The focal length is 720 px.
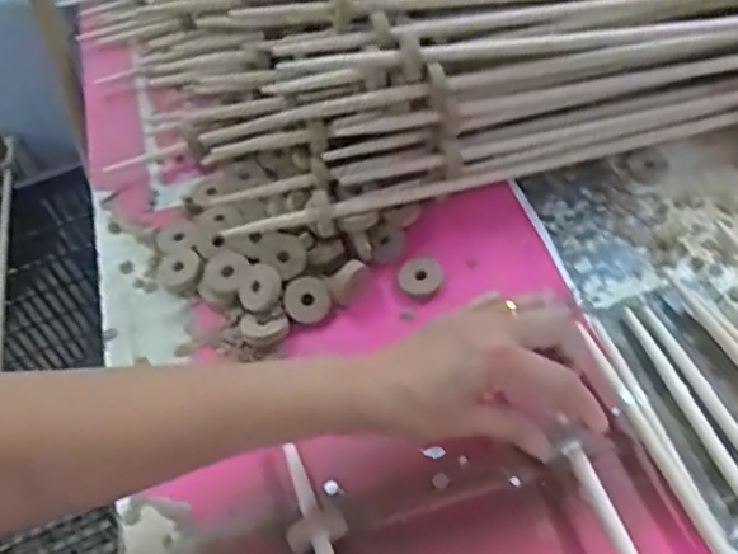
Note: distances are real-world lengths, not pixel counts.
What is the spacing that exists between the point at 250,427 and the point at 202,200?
11.24 inches

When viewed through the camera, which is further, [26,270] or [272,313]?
[26,270]

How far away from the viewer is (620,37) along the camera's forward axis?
0.564 metres

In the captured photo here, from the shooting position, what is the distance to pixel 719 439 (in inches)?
18.16

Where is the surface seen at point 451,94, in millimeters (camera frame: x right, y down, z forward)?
(60, -133, 523)

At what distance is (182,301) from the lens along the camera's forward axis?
57.2 cm

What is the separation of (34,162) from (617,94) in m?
0.827

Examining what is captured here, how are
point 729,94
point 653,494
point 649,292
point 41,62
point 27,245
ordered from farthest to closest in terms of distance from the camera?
point 27,245 → point 41,62 → point 729,94 → point 649,292 → point 653,494

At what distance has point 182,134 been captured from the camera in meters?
0.669

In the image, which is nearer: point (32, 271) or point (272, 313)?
point (272, 313)

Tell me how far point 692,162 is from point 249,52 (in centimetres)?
38.5

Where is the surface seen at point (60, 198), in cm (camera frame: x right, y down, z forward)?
(-45.7, -11.6, 110.8)

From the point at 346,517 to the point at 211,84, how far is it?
37.1cm

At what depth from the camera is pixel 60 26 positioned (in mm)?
897

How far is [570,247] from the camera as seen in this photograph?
57.2cm

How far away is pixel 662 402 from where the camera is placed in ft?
1.570

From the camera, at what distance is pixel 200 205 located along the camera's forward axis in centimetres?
62.1

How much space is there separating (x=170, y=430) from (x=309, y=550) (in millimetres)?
130

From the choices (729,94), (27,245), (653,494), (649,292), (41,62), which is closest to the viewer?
(653,494)

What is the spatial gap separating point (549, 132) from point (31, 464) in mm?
436

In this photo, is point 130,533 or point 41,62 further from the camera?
point 41,62

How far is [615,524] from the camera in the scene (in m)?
0.431

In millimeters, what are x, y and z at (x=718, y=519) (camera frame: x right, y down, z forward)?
(214, 149, 431)
